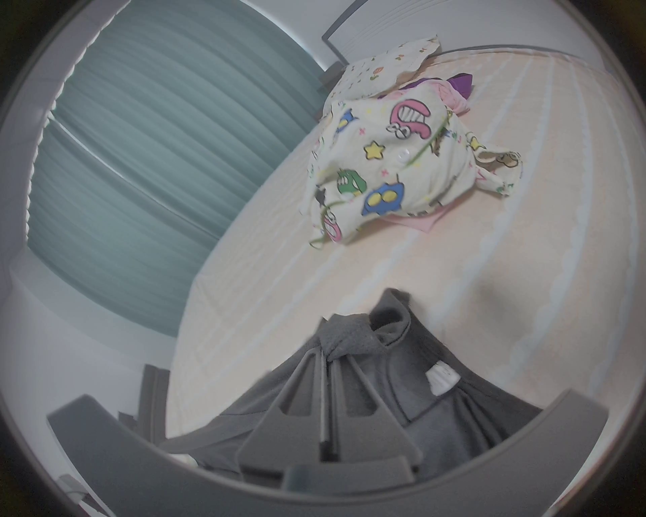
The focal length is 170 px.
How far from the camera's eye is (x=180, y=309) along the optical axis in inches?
62.99

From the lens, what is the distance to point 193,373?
406 mm

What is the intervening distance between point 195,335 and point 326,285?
0.62m

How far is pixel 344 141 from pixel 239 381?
0.40 m

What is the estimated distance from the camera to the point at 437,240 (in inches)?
6.39

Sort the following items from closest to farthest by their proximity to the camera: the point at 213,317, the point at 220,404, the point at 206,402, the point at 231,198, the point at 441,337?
the point at 441,337 → the point at 220,404 → the point at 206,402 → the point at 213,317 → the point at 231,198

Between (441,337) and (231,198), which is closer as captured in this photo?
(441,337)

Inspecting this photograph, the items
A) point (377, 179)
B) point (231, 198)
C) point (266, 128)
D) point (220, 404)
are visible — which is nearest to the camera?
point (377, 179)

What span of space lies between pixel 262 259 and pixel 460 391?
430mm

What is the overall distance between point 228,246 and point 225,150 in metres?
0.87

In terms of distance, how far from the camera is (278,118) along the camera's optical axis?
1116 millimetres

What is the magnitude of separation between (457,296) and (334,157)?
0.602ft

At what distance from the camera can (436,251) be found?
158mm

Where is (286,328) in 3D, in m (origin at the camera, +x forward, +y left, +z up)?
(0.246, 0.054, -0.102)

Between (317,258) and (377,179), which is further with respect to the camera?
(317,258)

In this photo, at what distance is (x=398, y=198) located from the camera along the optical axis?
15.1 cm

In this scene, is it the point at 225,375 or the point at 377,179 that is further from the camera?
the point at 225,375

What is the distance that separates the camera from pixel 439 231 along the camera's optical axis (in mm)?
164

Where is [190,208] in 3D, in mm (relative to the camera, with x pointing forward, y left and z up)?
(1188, 1090, 416)

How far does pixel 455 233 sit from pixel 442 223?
1.9cm

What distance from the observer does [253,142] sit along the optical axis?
3.747 ft

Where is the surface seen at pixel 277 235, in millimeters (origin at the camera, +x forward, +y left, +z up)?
(431, 114, 60)

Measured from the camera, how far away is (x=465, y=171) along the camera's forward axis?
0.13m
